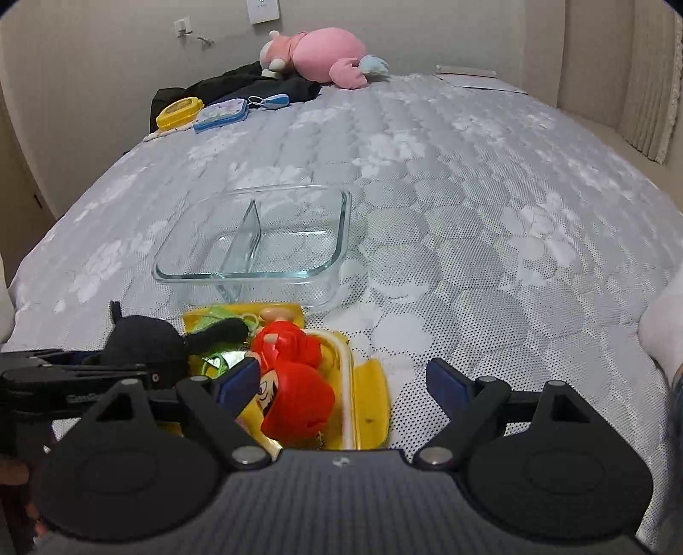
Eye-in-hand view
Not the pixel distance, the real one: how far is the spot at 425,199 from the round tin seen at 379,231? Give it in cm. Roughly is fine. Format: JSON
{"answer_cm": null}
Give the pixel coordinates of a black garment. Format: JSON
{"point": [239, 81]}
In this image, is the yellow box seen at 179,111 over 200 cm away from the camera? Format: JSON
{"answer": false}
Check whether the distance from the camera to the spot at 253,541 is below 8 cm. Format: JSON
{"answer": true}
